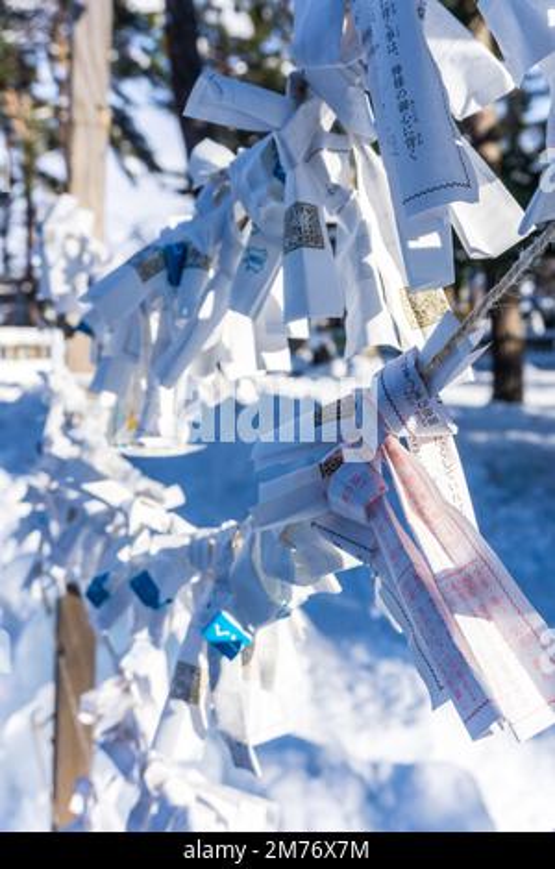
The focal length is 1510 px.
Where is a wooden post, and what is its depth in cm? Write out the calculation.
Position in the image: (69, 701)
Endpoints: (61, 829), (76, 588)
Size in pixels = √((76 - 61)² + (829 - 588)²) = 241 px
Real size ≈ 45.0 cm
Depth = focal length · real size / size in pixels = 1510 · 45.0 / 241 = 282.0 cm
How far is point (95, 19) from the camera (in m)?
3.234
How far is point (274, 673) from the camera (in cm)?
191.1
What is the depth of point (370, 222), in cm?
172.3
